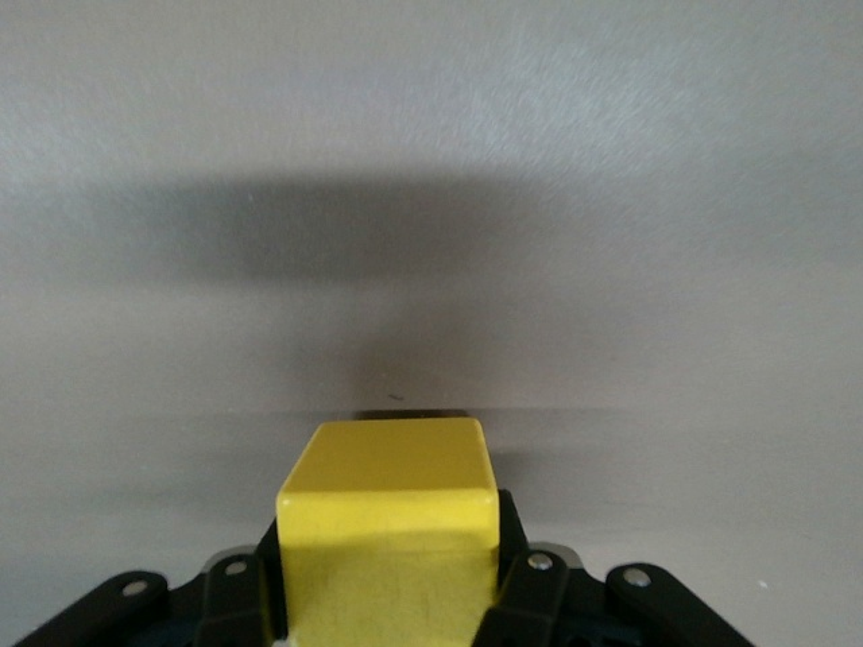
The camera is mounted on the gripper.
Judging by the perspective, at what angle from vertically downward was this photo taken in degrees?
16°
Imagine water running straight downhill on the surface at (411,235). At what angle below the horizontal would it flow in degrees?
0°
